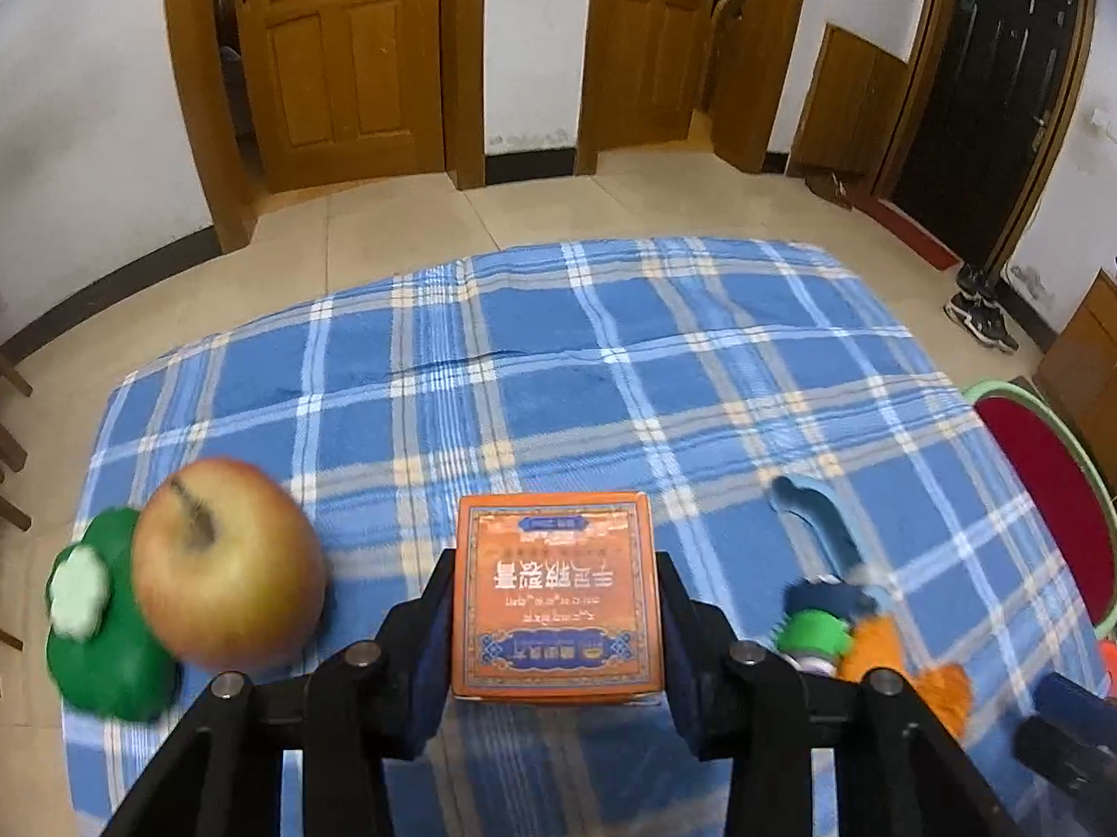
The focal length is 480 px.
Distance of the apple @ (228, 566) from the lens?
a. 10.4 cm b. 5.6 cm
a. 10.4 cm
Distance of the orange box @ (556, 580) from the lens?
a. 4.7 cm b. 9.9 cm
b. 9.9 cm
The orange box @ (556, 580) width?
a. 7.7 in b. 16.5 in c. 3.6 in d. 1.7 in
d. 1.7 in
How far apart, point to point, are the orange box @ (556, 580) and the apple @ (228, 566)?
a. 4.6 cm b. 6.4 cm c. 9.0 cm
c. 9.0 cm
